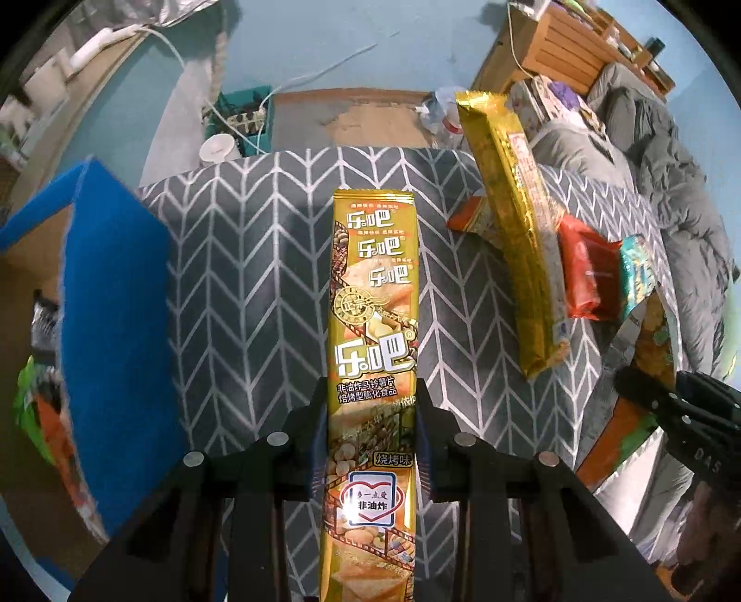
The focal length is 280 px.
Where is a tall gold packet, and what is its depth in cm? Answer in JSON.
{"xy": [359, 435], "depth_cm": 9.6}
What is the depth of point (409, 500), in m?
0.09
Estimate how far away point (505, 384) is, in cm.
20.2
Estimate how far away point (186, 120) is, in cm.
64.4
